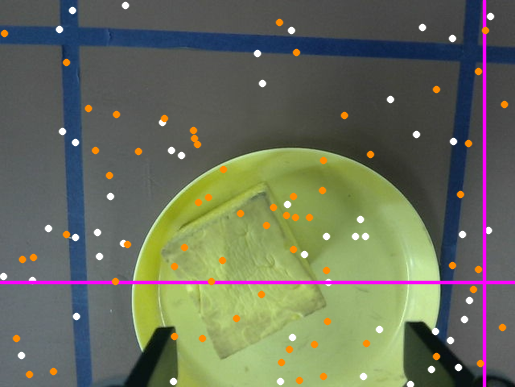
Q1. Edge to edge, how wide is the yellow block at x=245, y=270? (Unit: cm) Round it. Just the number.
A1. 6

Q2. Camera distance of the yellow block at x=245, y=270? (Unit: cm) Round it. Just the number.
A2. 17

